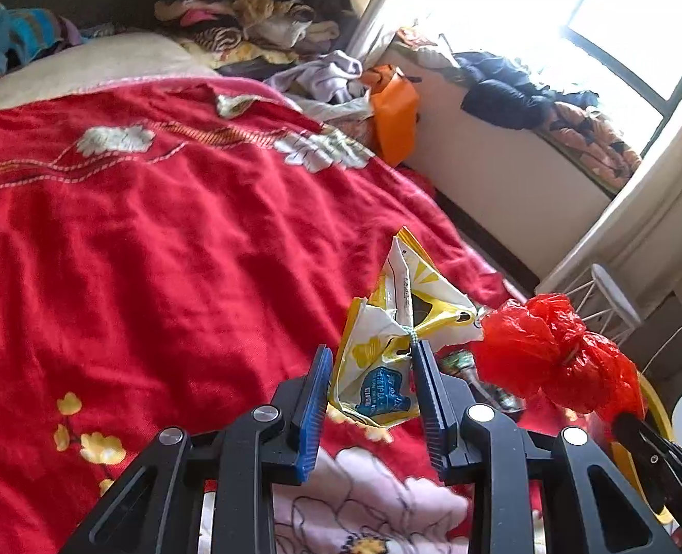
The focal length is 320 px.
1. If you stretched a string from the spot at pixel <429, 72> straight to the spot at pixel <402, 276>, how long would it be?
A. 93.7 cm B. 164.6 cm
B
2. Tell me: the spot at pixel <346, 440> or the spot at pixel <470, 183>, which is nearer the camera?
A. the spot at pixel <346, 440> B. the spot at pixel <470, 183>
A
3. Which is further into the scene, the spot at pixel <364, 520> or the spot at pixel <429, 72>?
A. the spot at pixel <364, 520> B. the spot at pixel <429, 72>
B
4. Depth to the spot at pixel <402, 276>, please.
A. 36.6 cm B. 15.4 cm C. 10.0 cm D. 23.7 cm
B
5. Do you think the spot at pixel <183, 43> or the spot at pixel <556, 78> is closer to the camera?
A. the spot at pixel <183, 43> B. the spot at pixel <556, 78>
A
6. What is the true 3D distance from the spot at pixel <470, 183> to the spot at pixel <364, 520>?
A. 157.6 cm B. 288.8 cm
A
